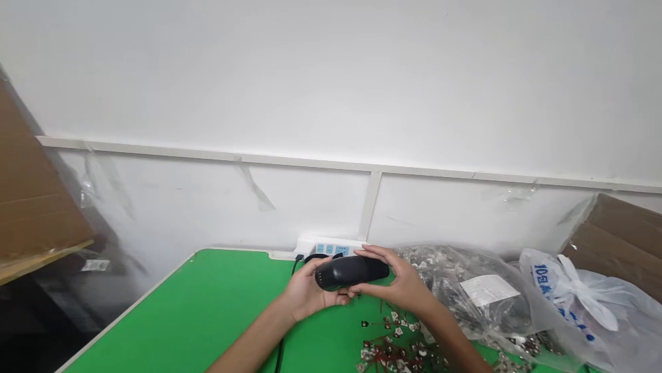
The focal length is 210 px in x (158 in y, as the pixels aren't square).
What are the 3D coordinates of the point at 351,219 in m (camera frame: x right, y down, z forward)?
(0.055, 0.115, 0.546)

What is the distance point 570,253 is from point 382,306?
631 mm

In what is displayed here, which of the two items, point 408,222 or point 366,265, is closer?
point 366,265

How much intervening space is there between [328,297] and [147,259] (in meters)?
0.653

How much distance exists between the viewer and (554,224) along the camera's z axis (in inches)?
20.15

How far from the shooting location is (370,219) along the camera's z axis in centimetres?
54.3

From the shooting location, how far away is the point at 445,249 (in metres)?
0.509

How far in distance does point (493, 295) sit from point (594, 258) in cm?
40.3

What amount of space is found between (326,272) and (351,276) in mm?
41

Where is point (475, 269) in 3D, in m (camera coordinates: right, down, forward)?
(0.331, 0.254, 0.436)

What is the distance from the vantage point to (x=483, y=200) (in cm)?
48.9

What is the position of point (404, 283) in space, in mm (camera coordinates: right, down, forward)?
(117, 204, 317)

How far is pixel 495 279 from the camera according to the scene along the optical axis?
15.38 inches

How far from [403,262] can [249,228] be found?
16.94 inches

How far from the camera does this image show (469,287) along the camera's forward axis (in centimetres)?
39.9

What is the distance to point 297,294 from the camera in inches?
13.95

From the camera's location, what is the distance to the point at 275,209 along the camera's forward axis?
557 millimetres

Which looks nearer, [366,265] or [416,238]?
[366,265]

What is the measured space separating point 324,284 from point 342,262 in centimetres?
5.1

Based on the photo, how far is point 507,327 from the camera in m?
0.339
